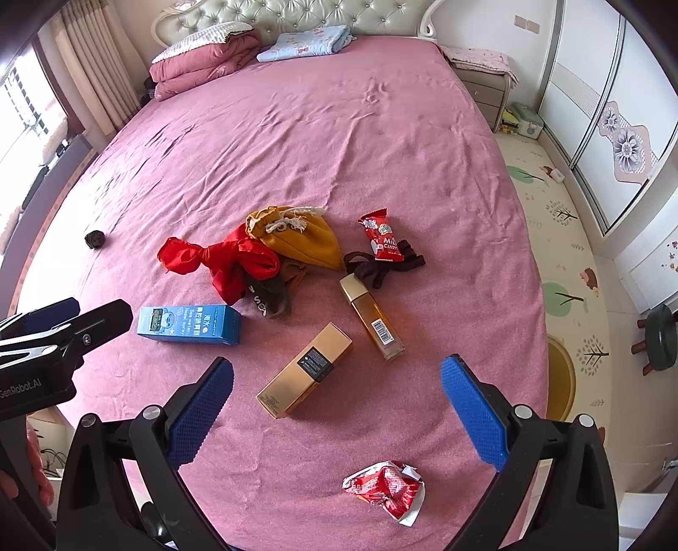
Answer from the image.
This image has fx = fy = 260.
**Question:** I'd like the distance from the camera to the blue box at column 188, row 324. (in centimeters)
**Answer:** 30.8 cm

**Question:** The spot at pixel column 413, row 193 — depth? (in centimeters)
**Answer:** 42.1 cm

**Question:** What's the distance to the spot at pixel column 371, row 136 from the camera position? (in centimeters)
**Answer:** 50.7 cm

